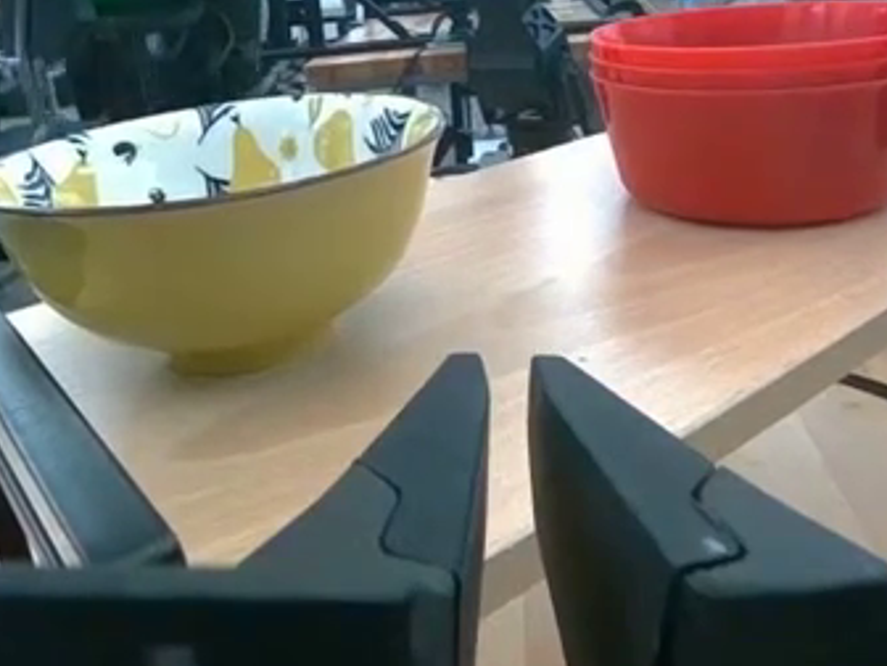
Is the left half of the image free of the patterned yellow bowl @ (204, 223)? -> No.
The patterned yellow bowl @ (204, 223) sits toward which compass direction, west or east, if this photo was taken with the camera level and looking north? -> West.
